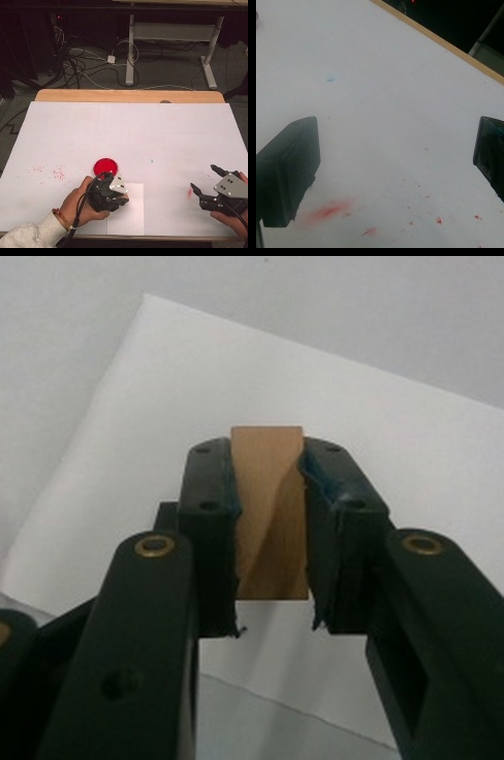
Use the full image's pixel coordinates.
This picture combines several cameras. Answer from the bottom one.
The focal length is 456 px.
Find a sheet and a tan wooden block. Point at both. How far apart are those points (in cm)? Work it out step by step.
Sheet: pixel (446, 498), depth ≈ 12.7 cm
Tan wooden block: pixel (269, 509), depth ≈ 10.1 cm
Difference in the image plane ≈ 5.2 cm
Depth difference = 12.7 − 10.1 = 2.6 cm
Total distance = √(difference in the image plane² + depth difference²) = √(5.2² + 2.6²) = 5.8 cm
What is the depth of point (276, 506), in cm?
10.1
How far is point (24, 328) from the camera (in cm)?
14.3
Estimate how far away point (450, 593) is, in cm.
6.6
